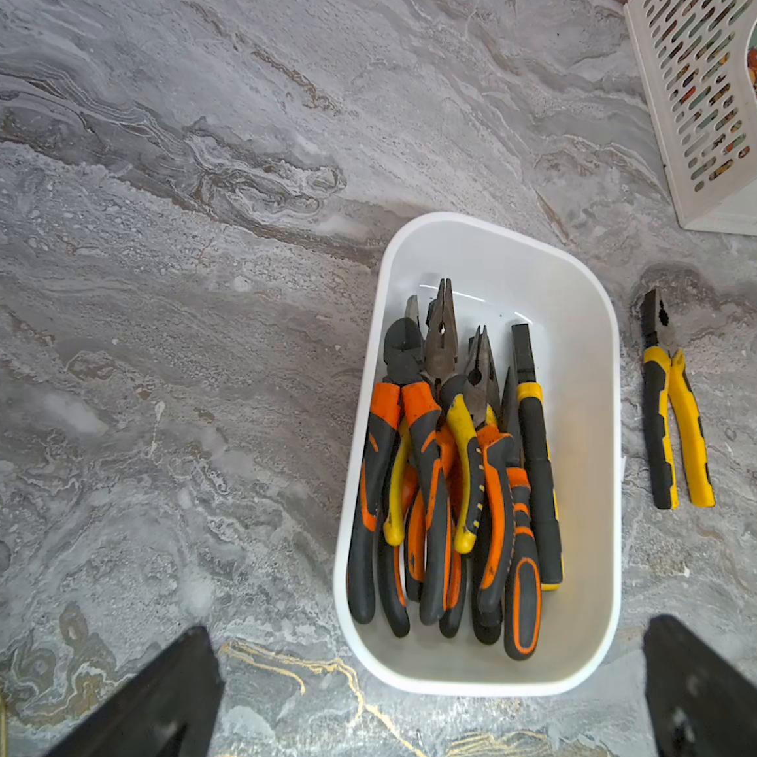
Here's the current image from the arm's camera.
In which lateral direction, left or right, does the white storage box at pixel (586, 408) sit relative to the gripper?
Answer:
Right for the white storage box at pixel (586, 408).
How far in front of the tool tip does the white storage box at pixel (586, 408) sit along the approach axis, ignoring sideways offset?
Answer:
The white storage box at pixel (586, 408): 7.6 inches.
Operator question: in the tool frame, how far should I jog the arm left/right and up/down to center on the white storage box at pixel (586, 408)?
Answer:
Move 4.1 inches right and 2.2 inches down.
